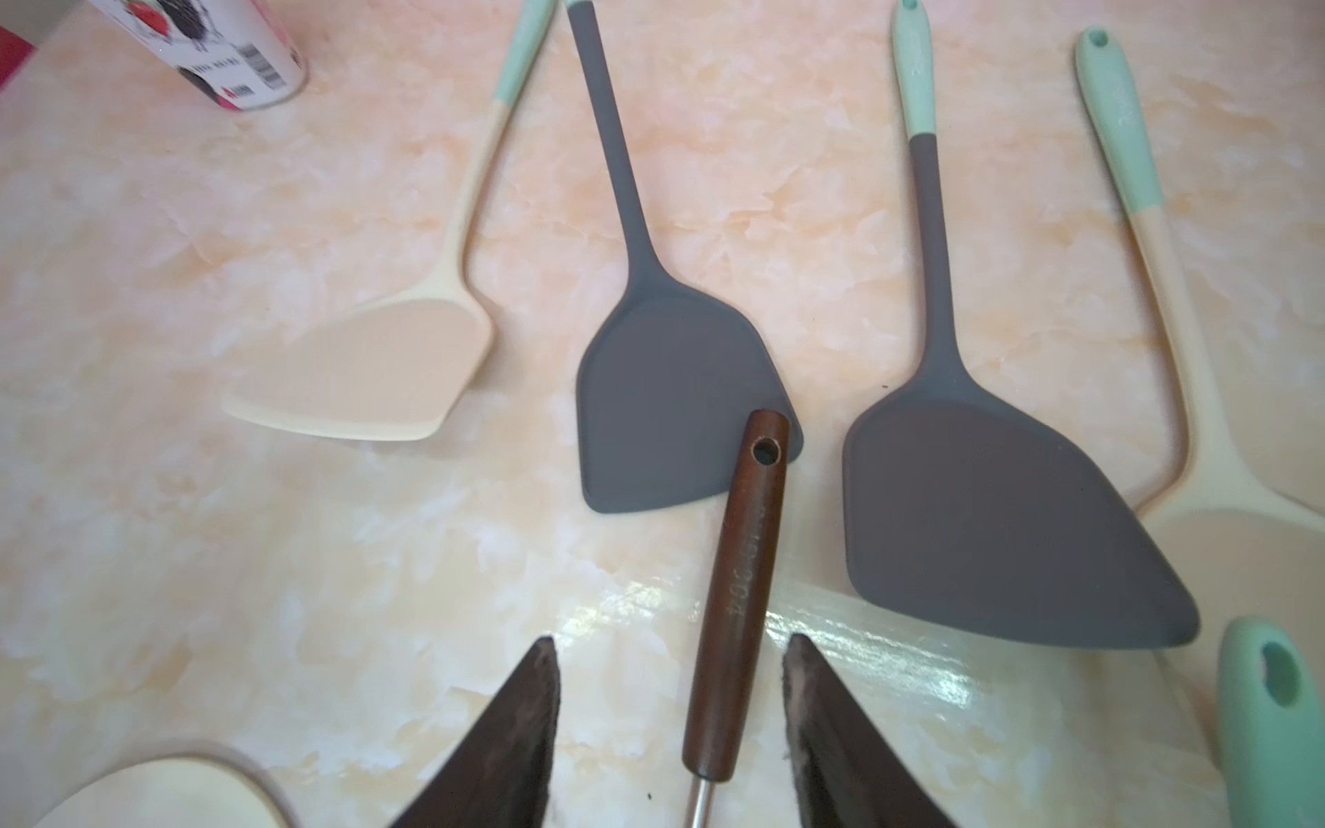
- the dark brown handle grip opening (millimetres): 20
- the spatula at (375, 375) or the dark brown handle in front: dark brown handle
